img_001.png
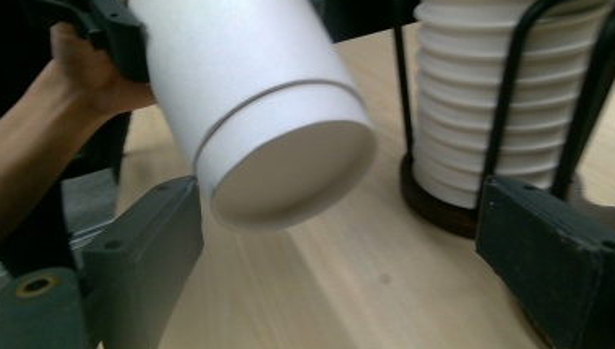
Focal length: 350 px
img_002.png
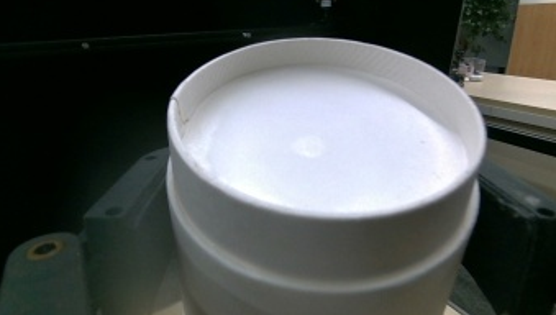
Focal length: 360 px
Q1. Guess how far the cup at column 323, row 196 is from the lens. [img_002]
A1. Roughly 6.7 cm

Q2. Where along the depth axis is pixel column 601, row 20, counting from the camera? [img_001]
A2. Roughly 14.1 cm

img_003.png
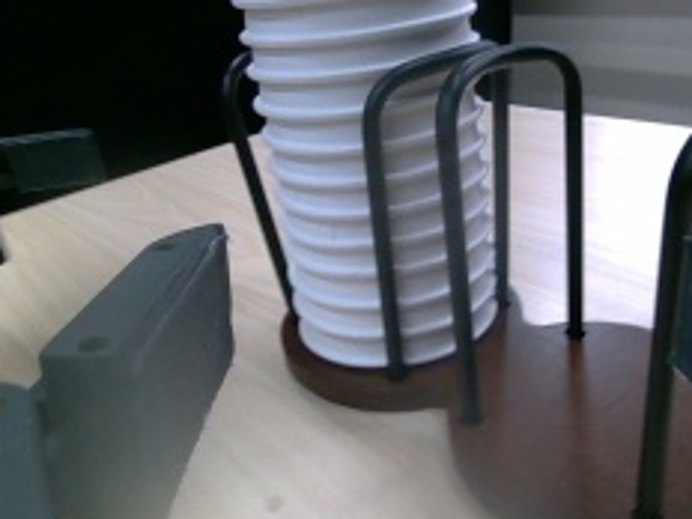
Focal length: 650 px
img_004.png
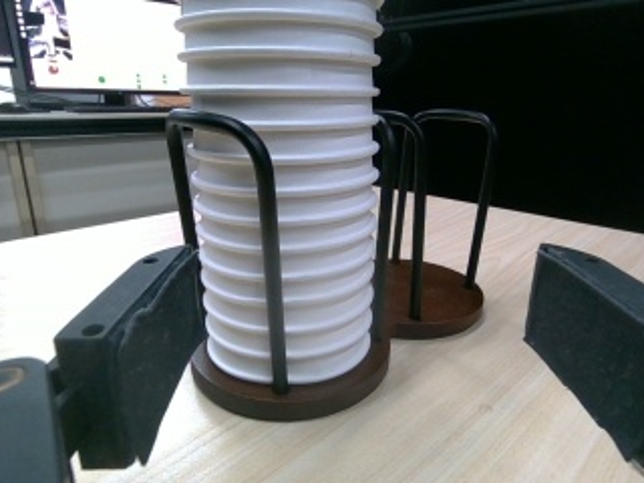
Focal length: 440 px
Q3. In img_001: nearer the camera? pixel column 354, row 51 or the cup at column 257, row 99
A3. The cup at column 257, row 99

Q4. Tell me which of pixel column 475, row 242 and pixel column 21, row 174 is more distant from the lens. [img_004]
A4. Pixel column 21, row 174

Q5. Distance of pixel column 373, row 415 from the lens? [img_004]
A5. Roughly 19.9 cm

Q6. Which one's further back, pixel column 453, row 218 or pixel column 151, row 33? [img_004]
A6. Pixel column 151, row 33

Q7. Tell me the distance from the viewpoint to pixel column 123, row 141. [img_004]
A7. Roughly 145.9 cm

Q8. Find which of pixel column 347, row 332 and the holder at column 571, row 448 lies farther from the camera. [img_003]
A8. Pixel column 347, row 332

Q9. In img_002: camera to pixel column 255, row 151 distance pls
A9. Roughly 7.6 cm

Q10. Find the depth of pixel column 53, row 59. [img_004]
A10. Roughly 154.0 cm

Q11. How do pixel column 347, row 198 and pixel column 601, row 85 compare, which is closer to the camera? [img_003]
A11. Pixel column 347, row 198

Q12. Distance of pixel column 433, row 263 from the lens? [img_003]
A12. Roughly 23.6 cm

